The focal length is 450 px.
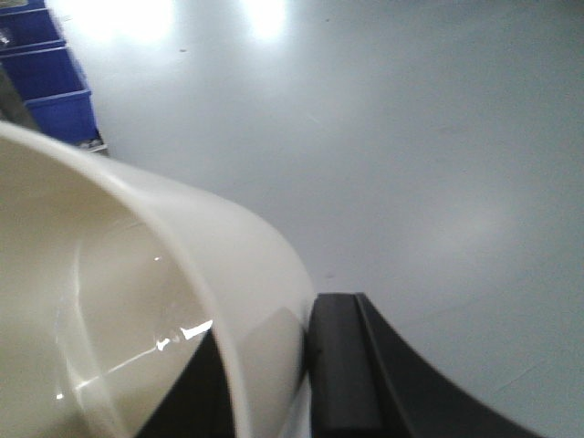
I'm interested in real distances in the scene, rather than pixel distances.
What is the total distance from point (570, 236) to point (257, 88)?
1.27 metres

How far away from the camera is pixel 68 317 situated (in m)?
0.17

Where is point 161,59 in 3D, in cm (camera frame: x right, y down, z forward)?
(-61.5, -68.9, 217.1)

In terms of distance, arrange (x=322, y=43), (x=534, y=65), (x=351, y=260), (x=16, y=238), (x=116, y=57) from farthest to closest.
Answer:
(x=116, y=57), (x=322, y=43), (x=534, y=65), (x=351, y=260), (x=16, y=238)

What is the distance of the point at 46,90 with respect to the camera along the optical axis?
4.894 feet

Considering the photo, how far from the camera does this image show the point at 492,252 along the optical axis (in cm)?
125.1

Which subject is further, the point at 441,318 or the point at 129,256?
the point at 441,318

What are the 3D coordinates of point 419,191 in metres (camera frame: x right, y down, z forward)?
(0.410, -0.038, 1.427)

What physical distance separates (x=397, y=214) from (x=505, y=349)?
47.1 cm

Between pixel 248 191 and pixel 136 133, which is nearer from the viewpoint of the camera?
pixel 248 191

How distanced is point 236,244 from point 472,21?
2.28 meters

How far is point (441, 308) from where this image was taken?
115.9cm

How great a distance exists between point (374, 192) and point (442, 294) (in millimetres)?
397

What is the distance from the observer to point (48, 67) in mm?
1449

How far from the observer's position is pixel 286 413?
102 millimetres

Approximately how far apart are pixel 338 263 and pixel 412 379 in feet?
3.98

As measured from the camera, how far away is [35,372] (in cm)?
16.9

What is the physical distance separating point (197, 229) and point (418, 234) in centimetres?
126.8

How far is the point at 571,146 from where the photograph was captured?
147.8 centimetres

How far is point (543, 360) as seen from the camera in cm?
104.5

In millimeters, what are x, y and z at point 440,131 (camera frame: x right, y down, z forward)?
(533, -253, 1600)

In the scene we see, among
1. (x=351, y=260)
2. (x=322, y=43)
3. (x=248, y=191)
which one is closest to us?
(x=351, y=260)

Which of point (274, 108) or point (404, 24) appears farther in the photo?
point (404, 24)
